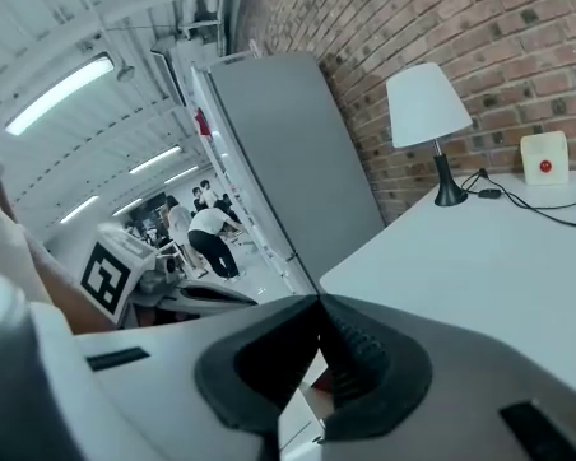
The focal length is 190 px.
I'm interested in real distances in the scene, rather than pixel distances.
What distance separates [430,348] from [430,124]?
1.472ft

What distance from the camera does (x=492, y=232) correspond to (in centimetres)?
24.7

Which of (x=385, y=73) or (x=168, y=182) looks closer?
(x=385, y=73)

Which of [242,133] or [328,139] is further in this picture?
[328,139]

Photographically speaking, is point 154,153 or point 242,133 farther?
point 154,153

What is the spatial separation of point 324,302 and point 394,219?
3.316 ft

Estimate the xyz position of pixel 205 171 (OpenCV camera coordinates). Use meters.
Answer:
(-1.883, -1.281, 4.148)

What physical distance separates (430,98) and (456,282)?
380mm

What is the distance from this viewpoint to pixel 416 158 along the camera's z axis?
0.628 metres

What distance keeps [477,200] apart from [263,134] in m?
0.748

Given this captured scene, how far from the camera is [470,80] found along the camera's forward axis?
0.288 meters

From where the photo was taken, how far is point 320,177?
797 mm

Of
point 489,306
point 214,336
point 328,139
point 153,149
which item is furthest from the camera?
point 153,149

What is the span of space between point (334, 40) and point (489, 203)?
0.909m

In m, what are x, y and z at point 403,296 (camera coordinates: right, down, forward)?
(0.189, 0.117, 0.285)

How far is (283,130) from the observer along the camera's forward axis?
0.718m

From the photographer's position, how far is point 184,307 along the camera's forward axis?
0.177 metres

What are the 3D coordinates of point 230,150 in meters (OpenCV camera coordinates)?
(-0.220, -0.286, 0.670)

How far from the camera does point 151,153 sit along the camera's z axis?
3553mm

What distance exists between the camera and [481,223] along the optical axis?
0.284 metres

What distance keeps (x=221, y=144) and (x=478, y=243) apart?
2.826 ft

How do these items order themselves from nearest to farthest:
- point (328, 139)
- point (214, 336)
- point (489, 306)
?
point (214, 336)
point (489, 306)
point (328, 139)

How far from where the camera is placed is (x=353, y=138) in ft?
2.910
